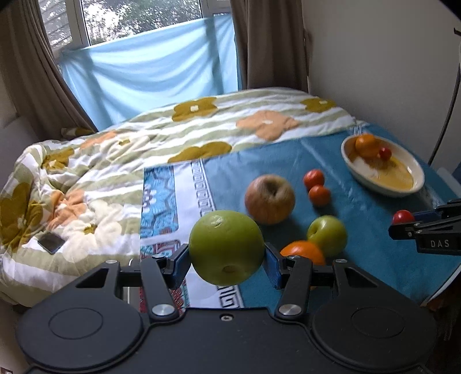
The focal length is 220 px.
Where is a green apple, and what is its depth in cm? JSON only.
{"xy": [226, 242], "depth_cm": 12.2}
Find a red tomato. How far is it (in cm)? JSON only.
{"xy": [314, 177], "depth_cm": 34.2}
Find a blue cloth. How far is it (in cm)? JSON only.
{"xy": [122, 78], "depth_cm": 126.4}
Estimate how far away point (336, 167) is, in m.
0.397
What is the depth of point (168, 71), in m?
1.345
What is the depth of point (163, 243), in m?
0.314
